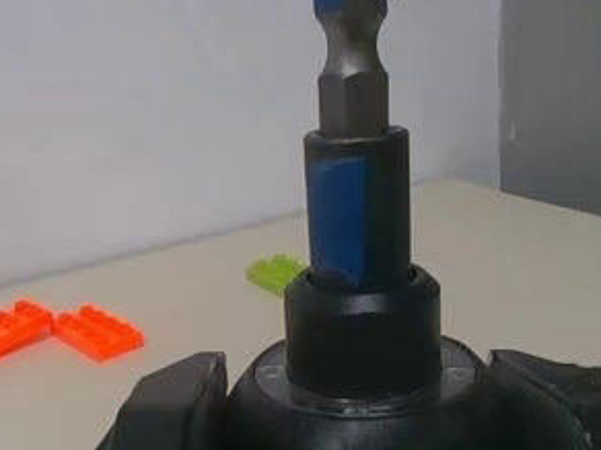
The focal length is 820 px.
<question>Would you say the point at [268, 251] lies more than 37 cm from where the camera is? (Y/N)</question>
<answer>Y.</answer>
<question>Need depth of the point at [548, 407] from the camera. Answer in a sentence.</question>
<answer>Its depth is about 7.8 cm.</answer>
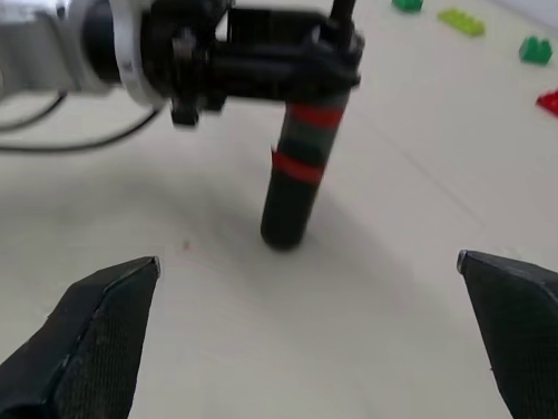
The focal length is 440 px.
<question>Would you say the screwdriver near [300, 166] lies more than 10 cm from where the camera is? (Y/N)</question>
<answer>Y.</answer>
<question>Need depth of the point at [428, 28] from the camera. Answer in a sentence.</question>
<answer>Its depth is about 61.6 cm.</answer>
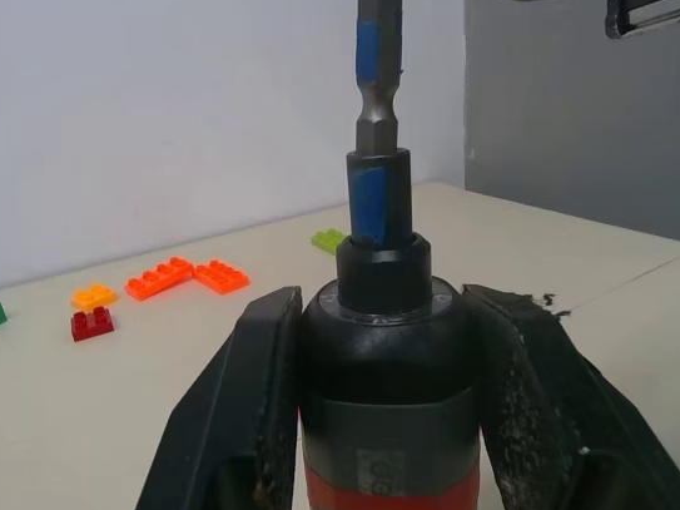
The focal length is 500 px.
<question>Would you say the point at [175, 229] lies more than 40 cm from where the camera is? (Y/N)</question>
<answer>Y.</answer>
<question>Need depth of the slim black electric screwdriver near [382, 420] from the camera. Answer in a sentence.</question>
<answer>Its depth is about 7.8 cm.</answer>
